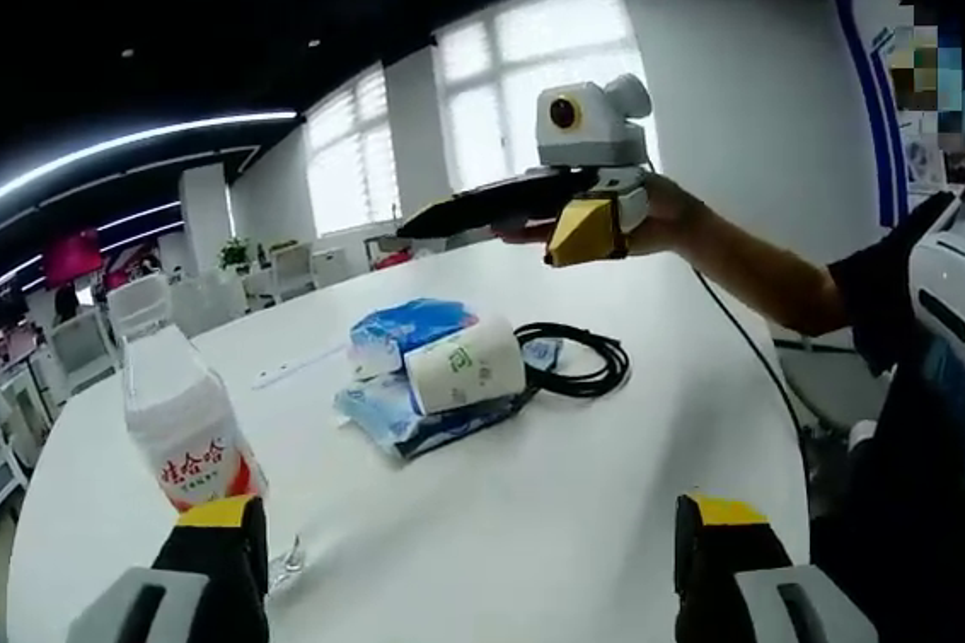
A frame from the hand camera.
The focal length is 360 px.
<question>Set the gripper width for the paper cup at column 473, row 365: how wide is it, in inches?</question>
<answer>2.1</answer>
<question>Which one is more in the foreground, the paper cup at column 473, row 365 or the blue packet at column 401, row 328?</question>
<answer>paper cup</answer>
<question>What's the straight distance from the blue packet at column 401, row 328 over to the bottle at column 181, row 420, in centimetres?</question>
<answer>28.7</answer>
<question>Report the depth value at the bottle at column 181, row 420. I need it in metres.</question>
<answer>0.105</answer>
